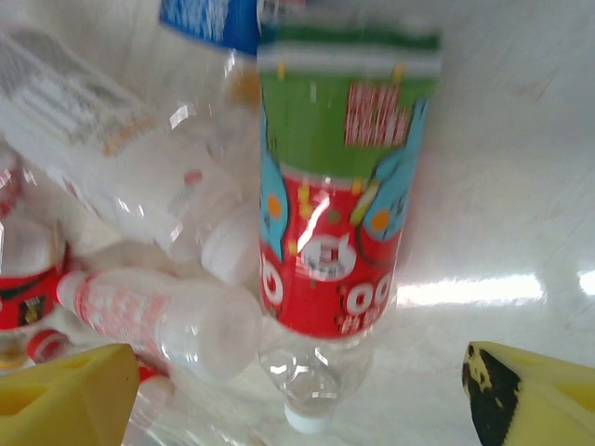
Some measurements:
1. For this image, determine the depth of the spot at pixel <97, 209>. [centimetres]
18.4 cm
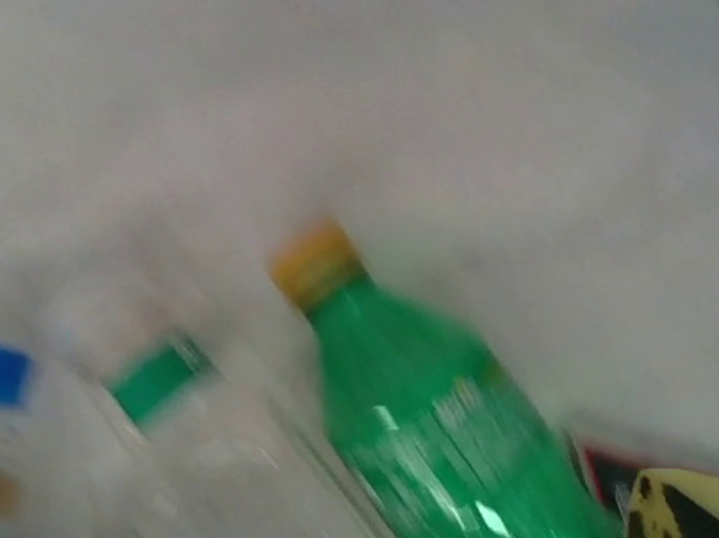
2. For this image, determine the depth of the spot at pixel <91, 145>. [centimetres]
26.8 cm
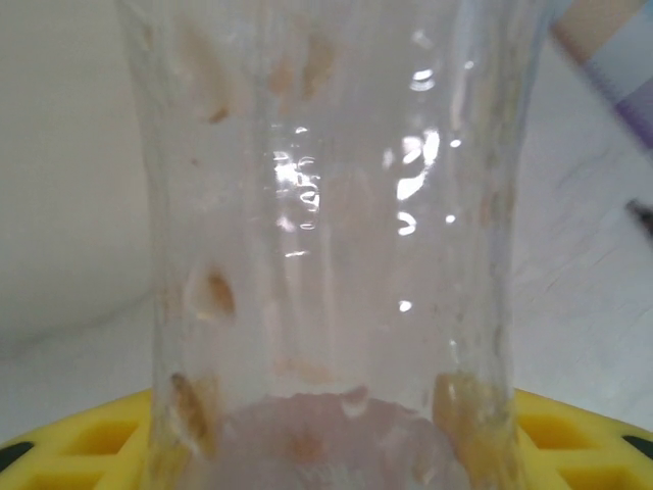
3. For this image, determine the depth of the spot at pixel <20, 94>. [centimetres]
32.0 cm
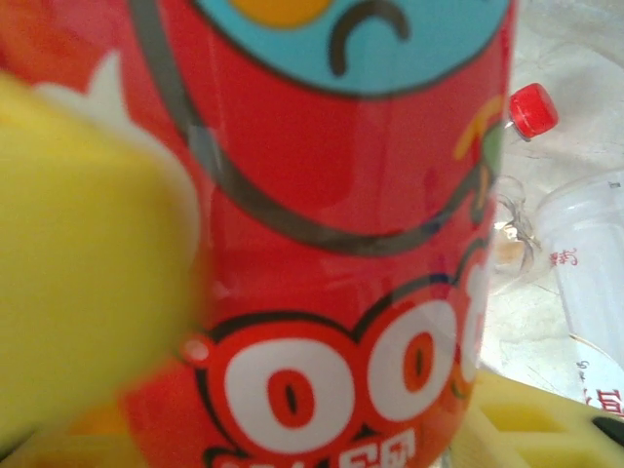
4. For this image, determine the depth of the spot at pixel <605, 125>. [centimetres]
22.7 cm
